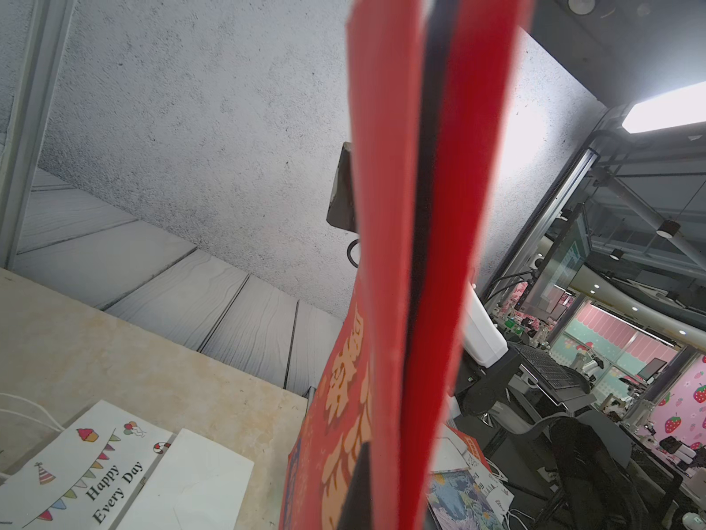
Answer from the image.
**Question:** How far away from the viewer does the spot at pixel (49, 44) sit? Round it. Spell it out.
**Answer:** fifty-seven centimetres

**Question:** How far away from the viewer does the spot at pixel (327, 77) sit? Round it. Spell it out.
**Answer:** sixty-two centimetres

**Question:** How far away from the viewer does the spot at pixel (219, 357) sit? Round it. Spell it out.
**Answer:** seventy-four centimetres

**Question:** How far away from the viewer does the spot at pixel (54, 406) sit? Round it. Spell it out.
**Answer:** forty-six centimetres

**Question:** How far away from the viewer does the spot at pixel (389, 400) sit? Round it. Spell it out.
**Answer:** seven centimetres

**Question:** How far away from the viewer does the spot at pixel (231, 180) sit? Round it. Spell it out.
**Answer:** sixty-seven centimetres

